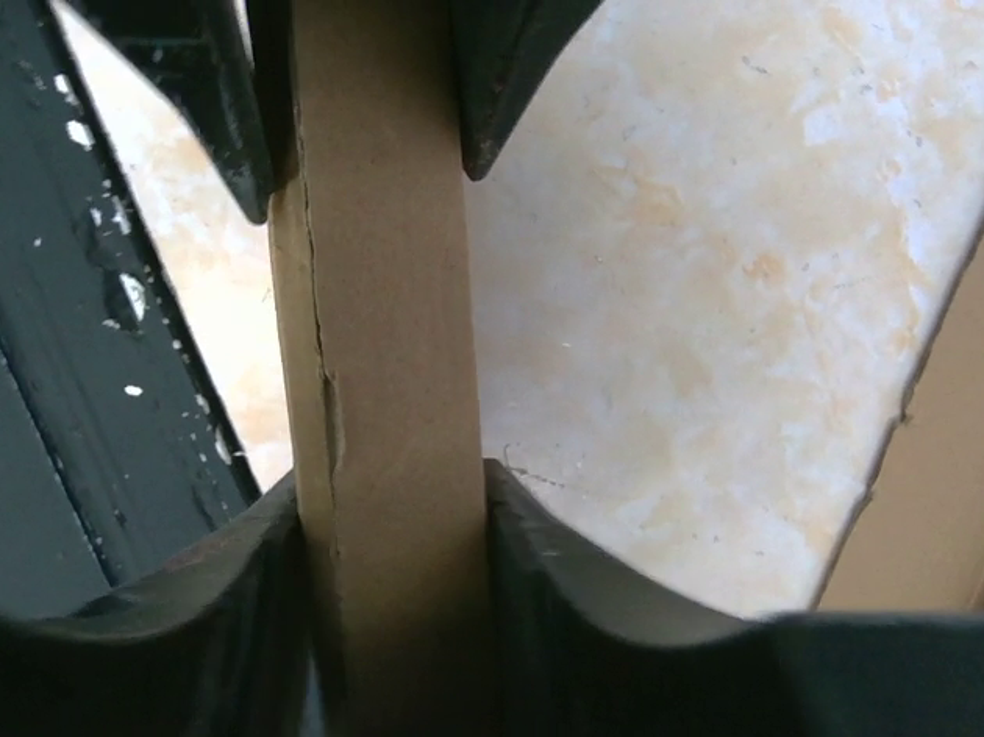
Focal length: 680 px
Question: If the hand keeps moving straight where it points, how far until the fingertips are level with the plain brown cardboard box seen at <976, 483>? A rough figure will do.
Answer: 5 centimeters.

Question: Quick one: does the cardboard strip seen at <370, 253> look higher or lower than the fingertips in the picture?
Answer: Higher.

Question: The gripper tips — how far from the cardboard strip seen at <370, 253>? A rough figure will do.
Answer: 6 centimeters.

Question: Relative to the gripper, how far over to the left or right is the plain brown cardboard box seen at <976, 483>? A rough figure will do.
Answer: 22 centimeters to the right.

